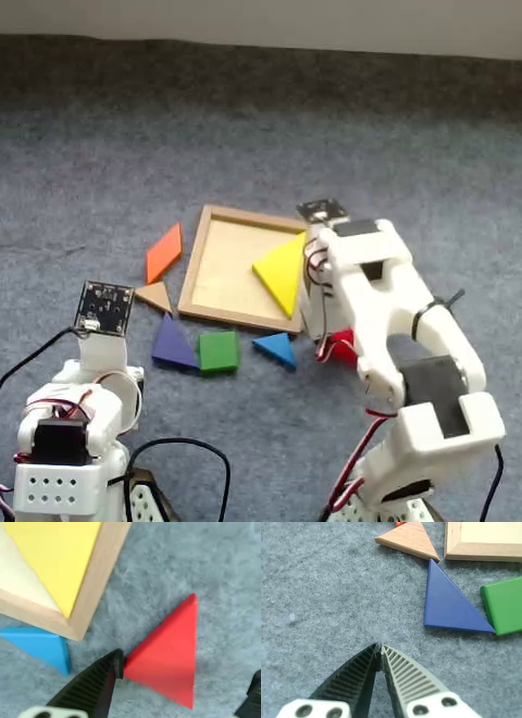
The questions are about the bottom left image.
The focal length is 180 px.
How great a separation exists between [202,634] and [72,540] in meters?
0.084

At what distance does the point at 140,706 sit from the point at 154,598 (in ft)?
0.332

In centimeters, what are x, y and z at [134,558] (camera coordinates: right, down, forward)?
(0.0, -2.9, 8.5)

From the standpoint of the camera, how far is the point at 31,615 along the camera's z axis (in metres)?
0.095

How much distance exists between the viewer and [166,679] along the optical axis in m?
0.117

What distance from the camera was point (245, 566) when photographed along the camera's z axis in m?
0.085

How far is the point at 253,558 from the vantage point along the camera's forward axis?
0.083m

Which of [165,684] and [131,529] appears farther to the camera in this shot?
[165,684]

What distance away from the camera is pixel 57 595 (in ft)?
0.285

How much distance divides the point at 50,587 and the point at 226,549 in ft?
0.264

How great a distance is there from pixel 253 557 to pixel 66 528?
0.080 metres

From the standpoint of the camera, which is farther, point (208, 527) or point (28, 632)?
point (28, 632)

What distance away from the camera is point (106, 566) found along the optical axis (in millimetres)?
79

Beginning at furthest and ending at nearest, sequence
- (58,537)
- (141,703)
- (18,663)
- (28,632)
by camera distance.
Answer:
(141,703)
(18,663)
(28,632)
(58,537)

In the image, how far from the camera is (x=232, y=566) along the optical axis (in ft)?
0.279

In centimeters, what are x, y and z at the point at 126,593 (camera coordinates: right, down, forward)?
(-0.4, -1.4, 9.6)

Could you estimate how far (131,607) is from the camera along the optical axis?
10.0 centimetres

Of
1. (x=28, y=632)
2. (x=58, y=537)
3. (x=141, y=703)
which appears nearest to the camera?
(x=58, y=537)

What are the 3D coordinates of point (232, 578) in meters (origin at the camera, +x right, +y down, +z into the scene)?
(0.047, -0.020, 0.088)

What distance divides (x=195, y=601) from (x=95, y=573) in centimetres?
4.8

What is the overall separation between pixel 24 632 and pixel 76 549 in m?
0.061

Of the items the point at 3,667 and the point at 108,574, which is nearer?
the point at 108,574

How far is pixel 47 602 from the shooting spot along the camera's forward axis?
3.73 inches
